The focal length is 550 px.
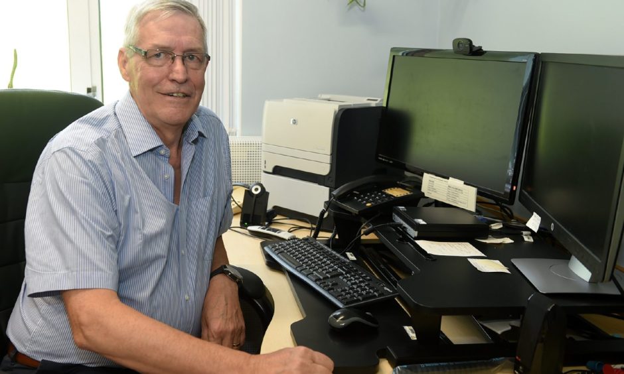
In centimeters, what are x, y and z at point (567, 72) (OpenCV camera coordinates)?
(56, -25, 121)

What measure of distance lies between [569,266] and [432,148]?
61 centimetres

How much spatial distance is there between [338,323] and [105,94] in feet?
6.40

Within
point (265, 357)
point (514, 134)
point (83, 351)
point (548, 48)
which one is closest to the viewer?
point (265, 357)

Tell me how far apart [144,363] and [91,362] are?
0.21 m

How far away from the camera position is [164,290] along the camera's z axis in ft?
4.15

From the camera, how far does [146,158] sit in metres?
1.25

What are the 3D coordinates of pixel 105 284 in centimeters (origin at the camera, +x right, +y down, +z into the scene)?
(-41, 19, 107)

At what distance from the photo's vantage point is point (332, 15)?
2.54 meters

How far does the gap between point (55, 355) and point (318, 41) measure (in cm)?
182

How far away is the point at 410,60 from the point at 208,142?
0.72 meters

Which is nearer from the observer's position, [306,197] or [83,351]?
[83,351]

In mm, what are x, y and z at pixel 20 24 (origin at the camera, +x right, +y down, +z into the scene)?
(-1299, -727, 2443)

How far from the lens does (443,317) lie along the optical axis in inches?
48.6

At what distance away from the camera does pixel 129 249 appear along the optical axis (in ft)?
3.89

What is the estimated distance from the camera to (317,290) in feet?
4.14

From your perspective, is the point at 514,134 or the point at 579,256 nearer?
the point at 579,256

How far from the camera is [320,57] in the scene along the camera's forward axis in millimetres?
2568

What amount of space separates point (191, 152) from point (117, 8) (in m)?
1.43

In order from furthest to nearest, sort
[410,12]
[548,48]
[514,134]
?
[410,12] → [548,48] → [514,134]

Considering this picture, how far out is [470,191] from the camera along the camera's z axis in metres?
1.50

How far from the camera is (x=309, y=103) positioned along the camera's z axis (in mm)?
1896

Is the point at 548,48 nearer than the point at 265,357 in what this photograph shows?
No
